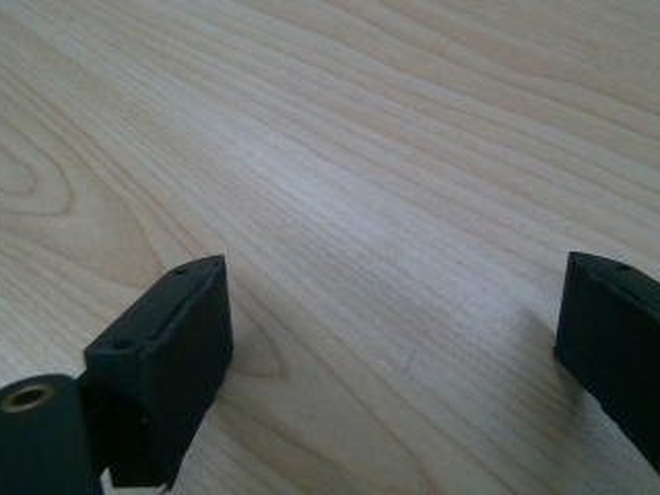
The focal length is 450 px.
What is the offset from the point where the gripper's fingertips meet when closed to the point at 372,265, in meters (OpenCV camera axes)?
(-0.005, -0.002, 0.006)

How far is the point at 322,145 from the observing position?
5.40 inches

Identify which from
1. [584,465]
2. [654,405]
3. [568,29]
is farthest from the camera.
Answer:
[568,29]

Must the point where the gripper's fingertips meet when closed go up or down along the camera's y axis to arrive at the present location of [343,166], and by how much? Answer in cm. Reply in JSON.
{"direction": "up", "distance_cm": 3.1}

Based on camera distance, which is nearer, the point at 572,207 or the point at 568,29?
the point at 572,207

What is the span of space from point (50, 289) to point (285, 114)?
0.08m

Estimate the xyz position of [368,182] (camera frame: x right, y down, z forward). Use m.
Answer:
(0.011, -0.019, 0.130)

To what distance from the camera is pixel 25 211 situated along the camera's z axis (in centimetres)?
13.1

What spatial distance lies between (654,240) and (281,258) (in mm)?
101

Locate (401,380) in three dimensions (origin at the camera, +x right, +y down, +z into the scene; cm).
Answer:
(1.7, 3.1, 10.3)

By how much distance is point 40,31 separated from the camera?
168mm

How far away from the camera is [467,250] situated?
118 mm

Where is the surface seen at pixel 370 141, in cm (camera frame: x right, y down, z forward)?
(1.3, -3.3, 13.7)

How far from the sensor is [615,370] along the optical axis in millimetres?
71

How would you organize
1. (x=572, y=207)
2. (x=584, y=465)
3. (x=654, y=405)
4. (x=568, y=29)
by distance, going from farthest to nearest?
(x=568, y=29) → (x=572, y=207) → (x=584, y=465) → (x=654, y=405)

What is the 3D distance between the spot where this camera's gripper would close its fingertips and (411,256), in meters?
0.009

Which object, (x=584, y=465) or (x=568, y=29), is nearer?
(x=584, y=465)

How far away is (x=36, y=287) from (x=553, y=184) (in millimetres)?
143

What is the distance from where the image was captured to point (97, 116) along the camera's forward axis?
0.15 metres

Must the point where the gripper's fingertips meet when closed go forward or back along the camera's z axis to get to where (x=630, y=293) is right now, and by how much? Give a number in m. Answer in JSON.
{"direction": "back", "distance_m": 0.043}

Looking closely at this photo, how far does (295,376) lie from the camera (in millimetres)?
105

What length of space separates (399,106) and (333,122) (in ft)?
0.07

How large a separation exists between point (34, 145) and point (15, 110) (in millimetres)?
18

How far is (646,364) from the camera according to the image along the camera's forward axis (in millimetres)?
64

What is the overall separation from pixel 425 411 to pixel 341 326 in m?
0.03

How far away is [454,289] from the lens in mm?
113

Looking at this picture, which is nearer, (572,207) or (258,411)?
(258,411)
